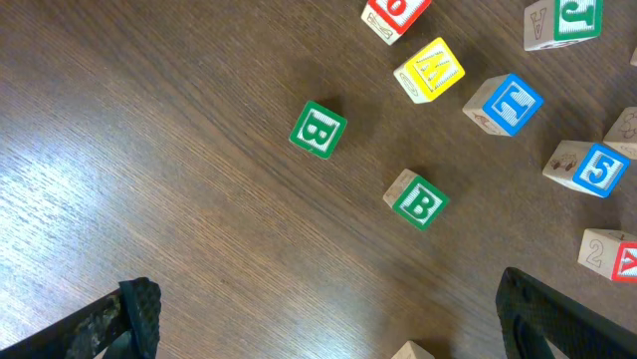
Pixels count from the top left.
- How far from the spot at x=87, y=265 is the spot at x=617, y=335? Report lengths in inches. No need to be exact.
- 13 inches
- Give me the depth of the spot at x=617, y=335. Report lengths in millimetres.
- 61 millimetres
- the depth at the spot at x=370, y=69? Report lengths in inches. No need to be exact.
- 9 inches
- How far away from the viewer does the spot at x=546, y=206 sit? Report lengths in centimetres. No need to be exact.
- 26 centimetres
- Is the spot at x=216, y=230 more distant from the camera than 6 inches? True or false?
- true
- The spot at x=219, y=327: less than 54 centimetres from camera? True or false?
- true
